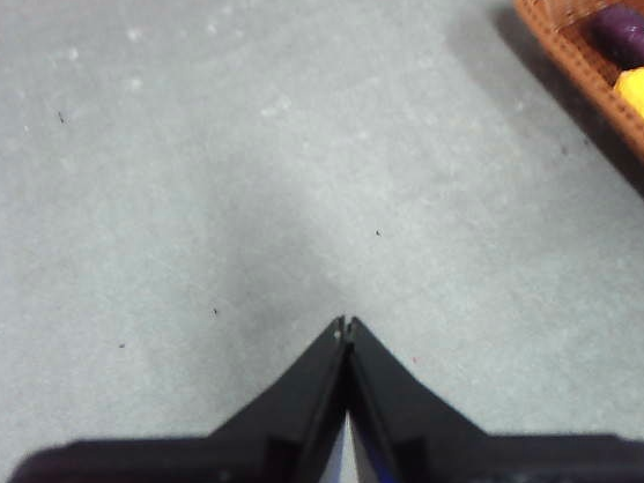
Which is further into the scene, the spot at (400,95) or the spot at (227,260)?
The spot at (400,95)
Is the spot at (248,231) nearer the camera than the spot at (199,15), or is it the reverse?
The spot at (248,231)
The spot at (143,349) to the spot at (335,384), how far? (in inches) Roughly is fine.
~13 inches
